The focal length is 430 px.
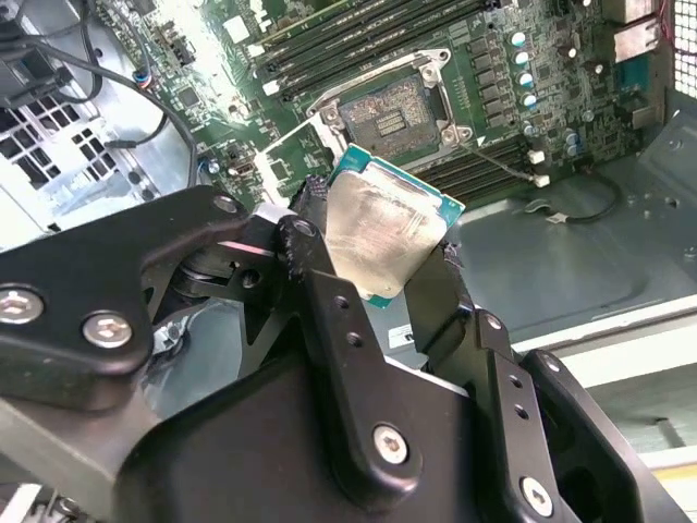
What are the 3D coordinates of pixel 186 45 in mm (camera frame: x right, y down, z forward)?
(-104, -139, 278)

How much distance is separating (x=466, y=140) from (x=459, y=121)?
1.5 centimetres

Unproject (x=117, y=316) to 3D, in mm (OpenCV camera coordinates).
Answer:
(-34, 8, 63)

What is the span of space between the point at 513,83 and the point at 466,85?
3.1 cm

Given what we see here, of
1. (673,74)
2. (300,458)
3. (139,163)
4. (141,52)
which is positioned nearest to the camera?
(300,458)

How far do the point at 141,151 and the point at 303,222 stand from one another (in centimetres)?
27.4

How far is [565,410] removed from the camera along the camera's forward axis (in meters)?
0.099

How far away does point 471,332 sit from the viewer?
0.377 ft

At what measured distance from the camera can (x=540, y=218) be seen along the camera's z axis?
31.0 centimetres

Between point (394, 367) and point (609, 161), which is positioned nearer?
point (394, 367)

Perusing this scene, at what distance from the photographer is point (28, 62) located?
0.758 feet

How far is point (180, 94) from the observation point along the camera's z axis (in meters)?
0.296

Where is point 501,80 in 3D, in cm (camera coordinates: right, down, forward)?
(10.3, -11.9, 28.5)

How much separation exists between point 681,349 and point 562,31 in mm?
199

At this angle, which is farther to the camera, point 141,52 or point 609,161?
point 609,161

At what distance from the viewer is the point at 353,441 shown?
6.0cm

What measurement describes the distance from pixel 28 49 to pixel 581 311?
1.087ft

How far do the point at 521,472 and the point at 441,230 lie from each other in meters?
0.088

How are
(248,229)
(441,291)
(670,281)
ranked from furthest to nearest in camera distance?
(670,281) > (441,291) > (248,229)

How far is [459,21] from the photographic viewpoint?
0.873 ft

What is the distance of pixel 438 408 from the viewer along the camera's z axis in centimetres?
8.4

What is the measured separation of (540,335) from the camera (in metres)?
0.223

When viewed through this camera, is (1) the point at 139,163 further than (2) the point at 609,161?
Yes
